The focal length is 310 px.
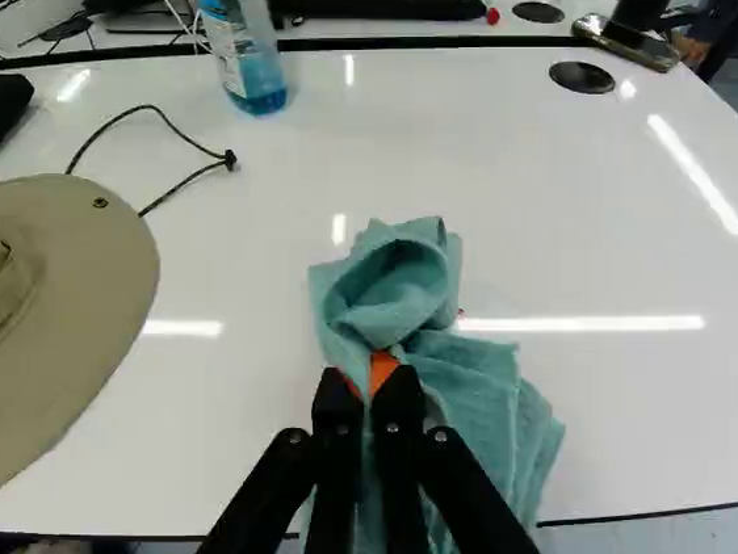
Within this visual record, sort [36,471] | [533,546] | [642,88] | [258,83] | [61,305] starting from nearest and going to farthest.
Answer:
1. [533,546]
2. [36,471]
3. [61,305]
4. [258,83]
5. [642,88]

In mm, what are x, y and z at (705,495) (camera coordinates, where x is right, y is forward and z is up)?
(204, 172, -132)

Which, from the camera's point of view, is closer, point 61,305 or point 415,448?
point 415,448

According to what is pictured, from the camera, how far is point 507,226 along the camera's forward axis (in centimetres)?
29.9

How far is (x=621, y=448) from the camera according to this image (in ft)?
0.618

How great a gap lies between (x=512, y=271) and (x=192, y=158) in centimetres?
34.9

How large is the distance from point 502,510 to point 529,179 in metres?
0.327

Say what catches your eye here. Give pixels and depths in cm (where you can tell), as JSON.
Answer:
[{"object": "green towel", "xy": [393, 285], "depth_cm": 16.6}, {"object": "thin black cable", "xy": [187, 180]}]

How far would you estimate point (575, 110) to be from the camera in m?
0.413

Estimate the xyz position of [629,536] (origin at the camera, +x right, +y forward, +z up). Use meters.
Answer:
(0.684, 0.750, -0.679)

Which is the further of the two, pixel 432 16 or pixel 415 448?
pixel 432 16

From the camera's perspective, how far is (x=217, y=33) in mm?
345

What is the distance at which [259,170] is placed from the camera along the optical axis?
342 millimetres

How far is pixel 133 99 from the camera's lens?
0.422 m

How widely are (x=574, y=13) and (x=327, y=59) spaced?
1.526 feet

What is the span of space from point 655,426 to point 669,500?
44mm

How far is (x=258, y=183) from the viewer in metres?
0.330

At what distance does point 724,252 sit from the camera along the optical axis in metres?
0.283
